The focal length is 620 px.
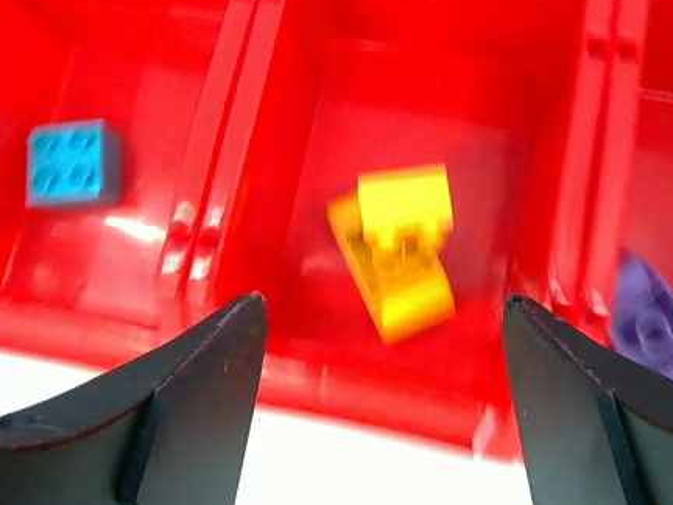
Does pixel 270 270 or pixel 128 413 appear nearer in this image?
pixel 128 413

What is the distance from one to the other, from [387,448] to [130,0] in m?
0.231

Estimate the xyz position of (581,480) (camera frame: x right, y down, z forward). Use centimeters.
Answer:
(3.6, 3.4, 8.9)

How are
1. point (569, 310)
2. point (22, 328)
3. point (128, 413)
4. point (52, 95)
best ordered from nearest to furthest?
point (128, 413) < point (569, 310) < point (22, 328) < point (52, 95)

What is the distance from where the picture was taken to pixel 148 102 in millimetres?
288

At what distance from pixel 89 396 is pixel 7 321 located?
17.1 cm

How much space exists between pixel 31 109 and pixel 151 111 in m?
0.050

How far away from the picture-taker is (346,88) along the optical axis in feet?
0.912

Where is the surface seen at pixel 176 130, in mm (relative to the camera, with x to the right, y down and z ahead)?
(-73, -56, 285)

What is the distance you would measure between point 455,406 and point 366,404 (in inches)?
1.24

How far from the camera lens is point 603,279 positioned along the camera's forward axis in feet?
0.598

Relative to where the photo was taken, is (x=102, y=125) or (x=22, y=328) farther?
(x=102, y=125)

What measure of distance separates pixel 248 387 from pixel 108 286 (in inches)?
6.35

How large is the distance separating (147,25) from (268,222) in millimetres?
126

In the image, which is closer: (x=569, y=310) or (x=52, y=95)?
(x=569, y=310)

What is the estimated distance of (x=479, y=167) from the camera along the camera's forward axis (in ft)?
0.877

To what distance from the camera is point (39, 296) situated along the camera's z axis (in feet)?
0.922

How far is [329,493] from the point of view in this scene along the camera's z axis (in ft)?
0.851

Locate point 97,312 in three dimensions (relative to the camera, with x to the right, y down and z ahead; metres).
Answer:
(-0.104, 0.026, 0.278)

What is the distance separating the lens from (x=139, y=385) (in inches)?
3.68

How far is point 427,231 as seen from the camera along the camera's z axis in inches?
8.49

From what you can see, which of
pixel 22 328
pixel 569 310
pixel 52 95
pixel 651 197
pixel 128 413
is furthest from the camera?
pixel 52 95

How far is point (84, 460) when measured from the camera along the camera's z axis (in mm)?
67
